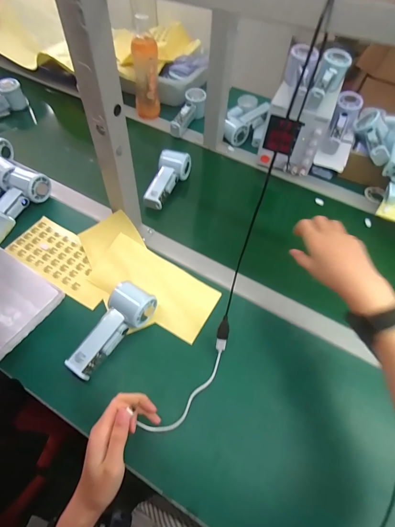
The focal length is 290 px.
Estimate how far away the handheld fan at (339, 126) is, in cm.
67.9
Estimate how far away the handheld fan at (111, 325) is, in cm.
45.0
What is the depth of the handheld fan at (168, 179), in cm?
64.8
